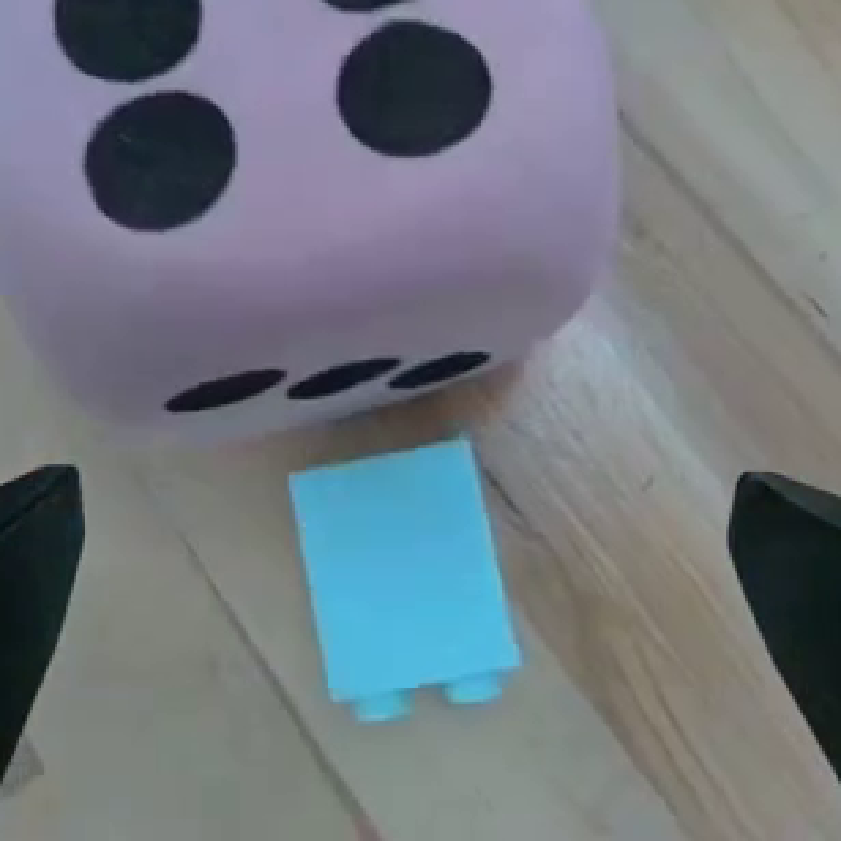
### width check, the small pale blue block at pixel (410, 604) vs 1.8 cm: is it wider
yep

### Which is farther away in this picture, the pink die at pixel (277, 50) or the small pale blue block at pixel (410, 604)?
the small pale blue block

